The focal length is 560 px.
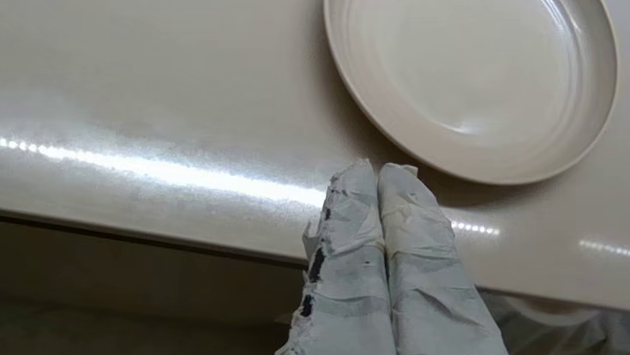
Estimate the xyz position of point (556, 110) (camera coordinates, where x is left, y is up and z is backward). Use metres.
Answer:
(-0.154, 0.043, -0.355)

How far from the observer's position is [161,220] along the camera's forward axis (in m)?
0.281

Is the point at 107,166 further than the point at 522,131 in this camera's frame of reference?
No

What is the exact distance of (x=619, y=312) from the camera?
1.091 ft

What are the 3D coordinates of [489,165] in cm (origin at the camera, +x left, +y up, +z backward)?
(-10.2, 0.6, -32.4)

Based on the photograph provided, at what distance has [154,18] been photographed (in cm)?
31.4

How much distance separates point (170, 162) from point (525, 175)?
0.198m

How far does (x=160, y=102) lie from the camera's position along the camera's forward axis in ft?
0.985

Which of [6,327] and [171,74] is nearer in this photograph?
[171,74]

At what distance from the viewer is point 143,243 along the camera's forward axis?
0.924 ft

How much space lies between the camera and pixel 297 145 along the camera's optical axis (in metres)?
0.312

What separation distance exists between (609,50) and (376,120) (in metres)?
0.174

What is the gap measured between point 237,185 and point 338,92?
82 millimetres

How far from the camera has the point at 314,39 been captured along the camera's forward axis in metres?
0.335

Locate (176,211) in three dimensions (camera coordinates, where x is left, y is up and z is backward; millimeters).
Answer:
(70, -18, -285)

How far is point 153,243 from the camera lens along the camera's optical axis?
0.924 ft

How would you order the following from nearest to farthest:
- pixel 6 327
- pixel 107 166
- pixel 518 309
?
pixel 107 166 < pixel 518 309 < pixel 6 327

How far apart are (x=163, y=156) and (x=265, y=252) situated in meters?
0.072

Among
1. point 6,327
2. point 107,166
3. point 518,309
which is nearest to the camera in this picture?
point 107,166

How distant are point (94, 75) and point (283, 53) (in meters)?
0.102

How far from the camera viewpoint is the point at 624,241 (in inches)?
13.68

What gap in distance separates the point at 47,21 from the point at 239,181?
5.09 inches

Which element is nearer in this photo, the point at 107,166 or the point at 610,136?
the point at 107,166
